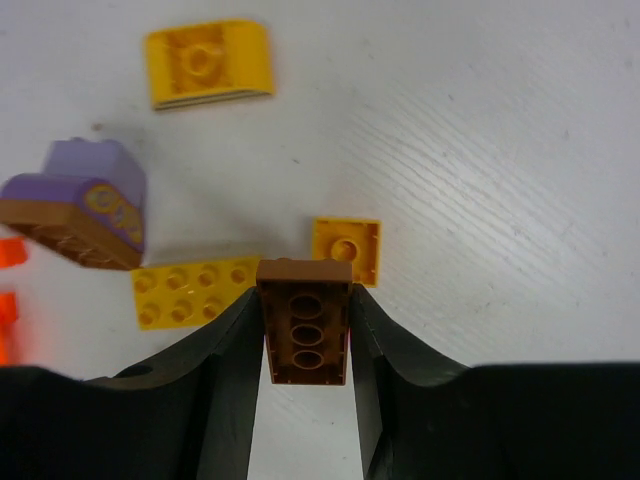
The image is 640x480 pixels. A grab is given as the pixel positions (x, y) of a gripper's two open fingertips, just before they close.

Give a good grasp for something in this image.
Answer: [[207, 15], [222, 126]]

